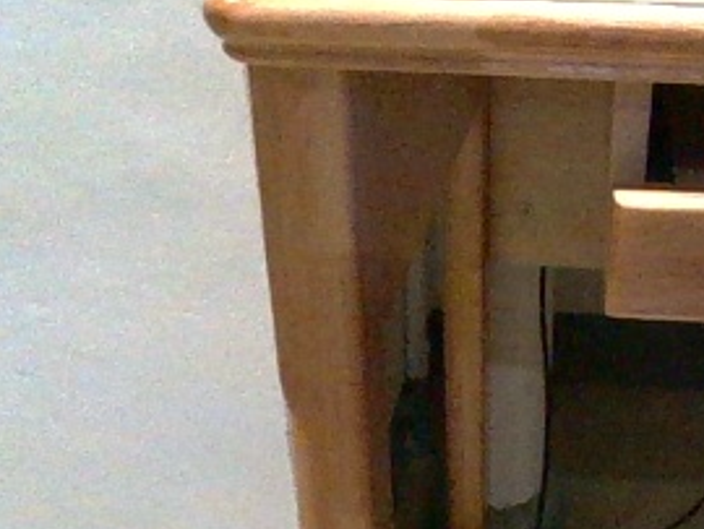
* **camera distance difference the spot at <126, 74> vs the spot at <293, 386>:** 28.8 cm.
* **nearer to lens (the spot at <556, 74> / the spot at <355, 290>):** The spot at <556, 74>.
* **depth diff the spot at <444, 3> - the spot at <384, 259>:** -11.1 cm.
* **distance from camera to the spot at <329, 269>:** 42.5 cm.
